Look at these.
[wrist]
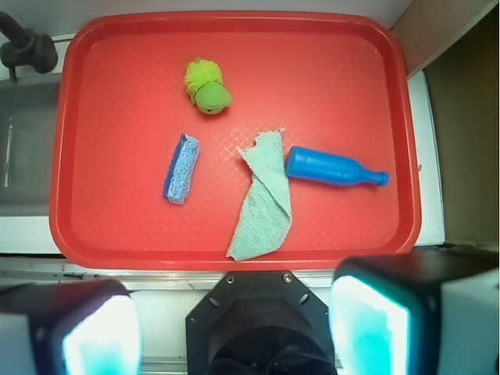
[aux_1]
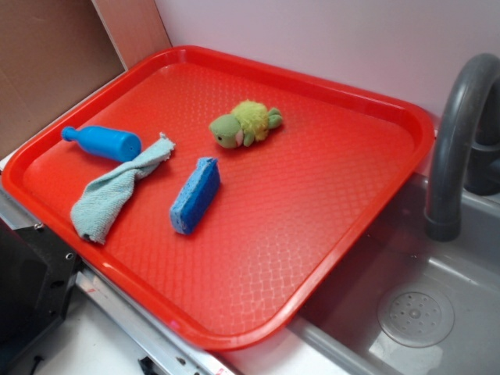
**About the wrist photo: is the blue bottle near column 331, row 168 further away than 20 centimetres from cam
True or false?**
True.

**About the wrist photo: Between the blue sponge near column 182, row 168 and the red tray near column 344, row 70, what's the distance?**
24.1 centimetres.

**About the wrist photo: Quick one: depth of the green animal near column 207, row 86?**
29.7 centimetres.

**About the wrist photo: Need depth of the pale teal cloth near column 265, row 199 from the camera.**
29.6 centimetres.

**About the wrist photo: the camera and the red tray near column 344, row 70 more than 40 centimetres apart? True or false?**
False.

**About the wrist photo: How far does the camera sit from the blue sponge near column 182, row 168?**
29.1 centimetres.

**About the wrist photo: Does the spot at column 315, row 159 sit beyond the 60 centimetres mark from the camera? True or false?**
False.

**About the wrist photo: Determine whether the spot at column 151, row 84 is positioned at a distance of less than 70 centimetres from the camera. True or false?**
True.

